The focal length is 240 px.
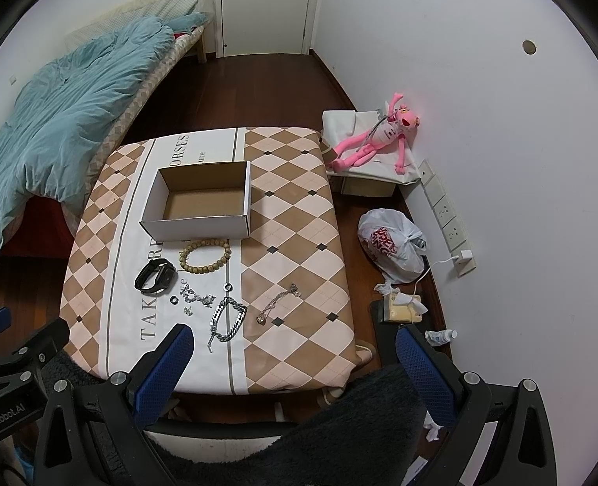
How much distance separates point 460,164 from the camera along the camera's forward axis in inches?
24.31

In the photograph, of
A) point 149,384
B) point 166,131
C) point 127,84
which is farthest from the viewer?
point 166,131

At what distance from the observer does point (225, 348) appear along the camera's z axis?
0.321m

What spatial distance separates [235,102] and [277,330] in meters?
1.552

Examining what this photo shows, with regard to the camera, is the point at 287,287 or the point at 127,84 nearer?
the point at 287,287

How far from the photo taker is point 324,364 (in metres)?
0.325

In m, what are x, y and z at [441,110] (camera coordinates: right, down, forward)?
(0.494, -0.469, 0.640)

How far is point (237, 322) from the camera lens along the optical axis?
34.1 centimetres

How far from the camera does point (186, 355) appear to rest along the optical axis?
0.096 m

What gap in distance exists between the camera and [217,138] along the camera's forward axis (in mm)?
529

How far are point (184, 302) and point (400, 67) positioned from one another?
115.2 centimetres

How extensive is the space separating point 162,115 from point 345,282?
1634mm

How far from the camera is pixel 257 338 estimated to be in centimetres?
33.5

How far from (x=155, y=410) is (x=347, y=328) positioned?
0.329 meters

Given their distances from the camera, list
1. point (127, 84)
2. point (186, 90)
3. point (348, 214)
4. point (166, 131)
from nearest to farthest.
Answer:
1. point (127, 84)
2. point (348, 214)
3. point (166, 131)
4. point (186, 90)

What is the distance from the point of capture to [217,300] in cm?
35.5

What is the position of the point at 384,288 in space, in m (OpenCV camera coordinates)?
(0.316, 0.165, 0.842)

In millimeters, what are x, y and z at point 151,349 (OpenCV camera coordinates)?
(-233, 165, 301)

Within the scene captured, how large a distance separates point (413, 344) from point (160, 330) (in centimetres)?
36.5

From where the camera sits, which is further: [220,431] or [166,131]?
[166,131]

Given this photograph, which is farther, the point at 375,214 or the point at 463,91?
the point at 375,214

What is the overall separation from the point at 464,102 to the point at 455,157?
194 millimetres

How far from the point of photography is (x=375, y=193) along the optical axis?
958mm
